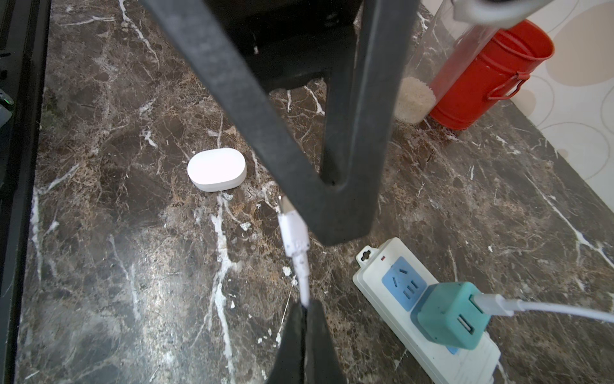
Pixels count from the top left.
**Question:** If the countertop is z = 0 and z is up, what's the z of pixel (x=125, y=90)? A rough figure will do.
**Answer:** 0 inches.

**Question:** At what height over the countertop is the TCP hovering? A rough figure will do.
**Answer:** 5 inches.

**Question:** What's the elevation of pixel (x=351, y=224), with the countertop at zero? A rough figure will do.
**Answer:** 7 inches.

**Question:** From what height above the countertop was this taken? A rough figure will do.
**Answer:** 9 inches.

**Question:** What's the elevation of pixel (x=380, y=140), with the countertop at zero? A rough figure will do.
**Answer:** 8 inches.

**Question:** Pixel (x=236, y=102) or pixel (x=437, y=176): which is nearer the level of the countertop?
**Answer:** Pixel (x=437, y=176).

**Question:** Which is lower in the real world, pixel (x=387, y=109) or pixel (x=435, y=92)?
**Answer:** Pixel (x=435, y=92).

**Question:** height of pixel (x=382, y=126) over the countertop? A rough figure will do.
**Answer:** 8 inches.

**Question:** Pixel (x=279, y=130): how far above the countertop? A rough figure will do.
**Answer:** 8 inches.

